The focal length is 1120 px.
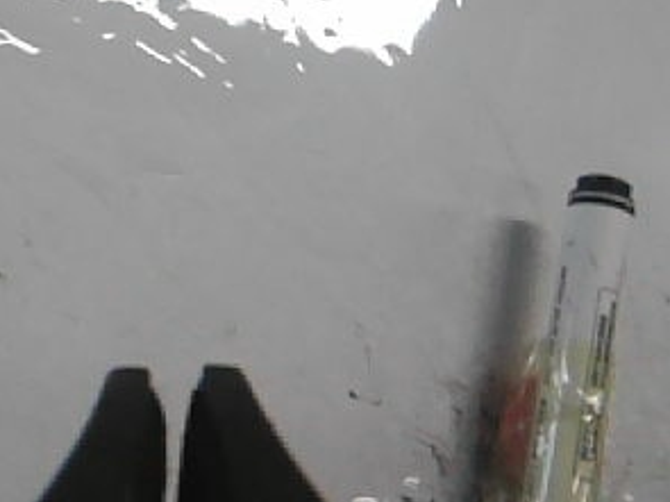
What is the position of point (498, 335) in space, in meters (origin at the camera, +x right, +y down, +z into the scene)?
(0.040, 0.021, 0.296)

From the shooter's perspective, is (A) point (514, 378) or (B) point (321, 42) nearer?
(B) point (321, 42)

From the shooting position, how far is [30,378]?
225mm

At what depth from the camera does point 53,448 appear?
0.227 meters

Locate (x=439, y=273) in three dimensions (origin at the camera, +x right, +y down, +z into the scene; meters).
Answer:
(0.026, 0.005, 0.287)

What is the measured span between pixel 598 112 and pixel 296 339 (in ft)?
0.381

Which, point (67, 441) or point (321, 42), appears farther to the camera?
point (321, 42)

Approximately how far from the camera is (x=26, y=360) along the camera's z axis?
0.225 meters

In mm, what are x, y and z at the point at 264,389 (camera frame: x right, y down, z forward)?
(-16, 31, 256)

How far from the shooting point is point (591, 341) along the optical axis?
0.277 meters

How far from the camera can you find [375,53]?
0.921 feet

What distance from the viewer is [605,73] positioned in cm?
32.3

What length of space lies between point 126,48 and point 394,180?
3.02 inches

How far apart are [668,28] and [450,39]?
80mm

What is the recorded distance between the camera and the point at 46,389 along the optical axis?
22.7cm

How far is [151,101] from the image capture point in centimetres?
24.5

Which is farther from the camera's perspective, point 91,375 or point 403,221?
point 403,221

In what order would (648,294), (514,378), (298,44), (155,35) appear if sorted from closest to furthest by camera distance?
(155,35) < (298,44) < (514,378) < (648,294)

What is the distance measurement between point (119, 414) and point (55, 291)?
13.6 centimetres

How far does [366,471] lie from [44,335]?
0.085m

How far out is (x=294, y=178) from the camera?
0.265m

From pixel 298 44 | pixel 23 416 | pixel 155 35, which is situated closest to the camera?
pixel 23 416

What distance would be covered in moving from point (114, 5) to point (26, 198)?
4.9cm
